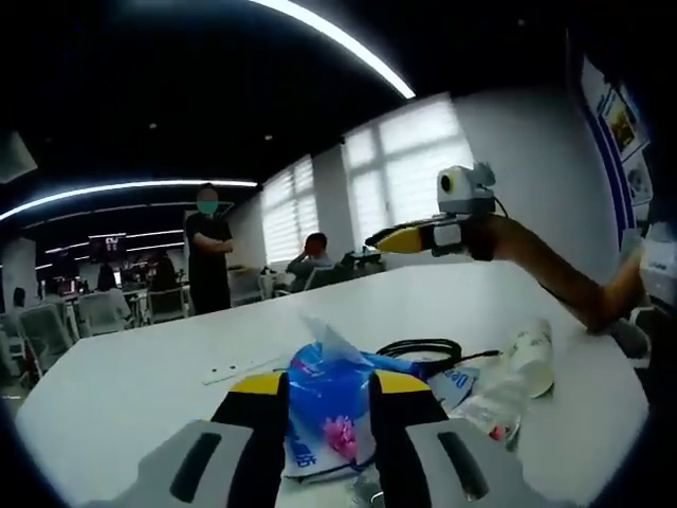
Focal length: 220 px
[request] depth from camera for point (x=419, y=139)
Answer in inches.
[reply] 85 in
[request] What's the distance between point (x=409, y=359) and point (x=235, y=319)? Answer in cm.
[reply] 58 cm
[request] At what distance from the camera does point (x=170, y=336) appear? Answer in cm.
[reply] 51 cm
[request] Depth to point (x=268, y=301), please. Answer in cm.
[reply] 98 cm
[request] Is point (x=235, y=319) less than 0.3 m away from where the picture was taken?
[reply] no
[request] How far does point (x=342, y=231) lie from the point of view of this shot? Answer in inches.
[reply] 123 in
